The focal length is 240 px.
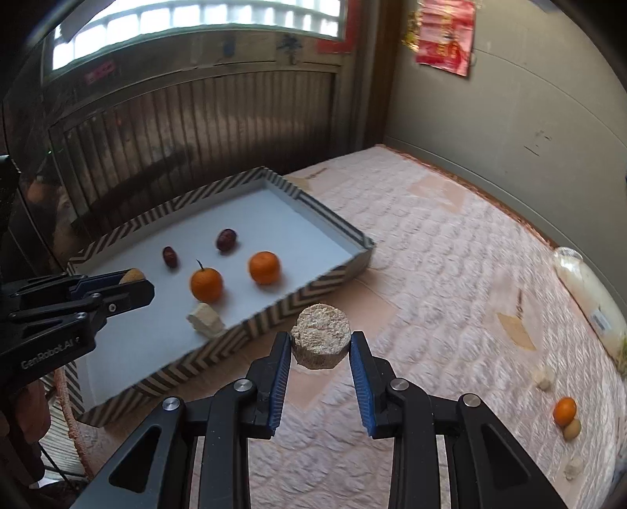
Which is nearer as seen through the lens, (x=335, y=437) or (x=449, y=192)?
(x=335, y=437)

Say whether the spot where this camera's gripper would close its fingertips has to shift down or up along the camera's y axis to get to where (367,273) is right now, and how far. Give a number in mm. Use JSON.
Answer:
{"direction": "up", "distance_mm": 41}

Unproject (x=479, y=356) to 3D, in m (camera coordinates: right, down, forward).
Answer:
(0.164, 0.079, 0.192)

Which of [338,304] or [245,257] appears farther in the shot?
[245,257]

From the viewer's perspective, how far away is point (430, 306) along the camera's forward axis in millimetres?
229

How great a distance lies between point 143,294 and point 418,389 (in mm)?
167

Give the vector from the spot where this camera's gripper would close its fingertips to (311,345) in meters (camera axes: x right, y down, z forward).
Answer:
(-0.003, -0.004, -0.017)

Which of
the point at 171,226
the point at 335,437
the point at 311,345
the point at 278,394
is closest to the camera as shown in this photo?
the point at 278,394

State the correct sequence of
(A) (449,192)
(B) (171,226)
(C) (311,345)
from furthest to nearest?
(A) (449,192)
(B) (171,226)
(C) (311,345)

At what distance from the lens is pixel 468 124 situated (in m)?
0.481

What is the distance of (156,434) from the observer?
0.051 metres

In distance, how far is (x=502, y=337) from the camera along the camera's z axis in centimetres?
20.6

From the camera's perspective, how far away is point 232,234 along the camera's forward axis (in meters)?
0.257

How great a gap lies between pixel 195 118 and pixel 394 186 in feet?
1.222

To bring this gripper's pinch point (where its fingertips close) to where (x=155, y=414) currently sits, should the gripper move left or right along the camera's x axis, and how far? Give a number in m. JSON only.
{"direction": "left", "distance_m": 0.053}

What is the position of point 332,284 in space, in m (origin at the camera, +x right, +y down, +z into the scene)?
(0.016, 0.006, 0.221)

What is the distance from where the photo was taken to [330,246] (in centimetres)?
27.4

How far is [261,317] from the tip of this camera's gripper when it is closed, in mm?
65

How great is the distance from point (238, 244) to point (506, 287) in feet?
1.164

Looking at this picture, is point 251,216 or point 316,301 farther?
point 251,216

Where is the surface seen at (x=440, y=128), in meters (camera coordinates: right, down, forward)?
(0.377, -0.451, 0.551)

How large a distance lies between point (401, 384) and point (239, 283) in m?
0.193

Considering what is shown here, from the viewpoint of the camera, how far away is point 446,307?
22.9 cm

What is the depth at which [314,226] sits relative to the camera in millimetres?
295

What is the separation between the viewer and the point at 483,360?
189 mm

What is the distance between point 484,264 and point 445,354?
0.170 metres

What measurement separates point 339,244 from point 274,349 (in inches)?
7.51
